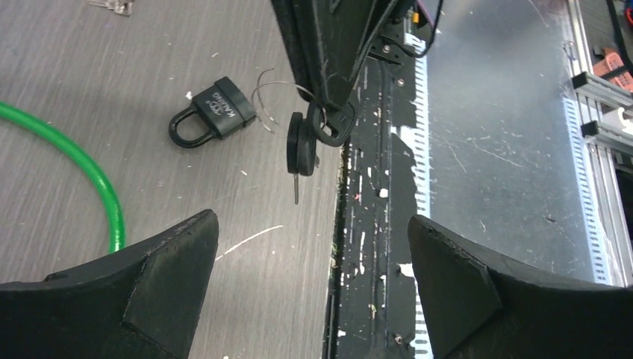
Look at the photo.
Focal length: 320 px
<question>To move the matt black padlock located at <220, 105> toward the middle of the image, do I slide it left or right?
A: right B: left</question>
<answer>A</answer>
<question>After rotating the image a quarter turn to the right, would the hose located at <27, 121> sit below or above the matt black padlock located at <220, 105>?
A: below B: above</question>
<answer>B</answer>
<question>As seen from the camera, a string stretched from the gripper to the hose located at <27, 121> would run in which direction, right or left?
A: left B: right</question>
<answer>A</answer>
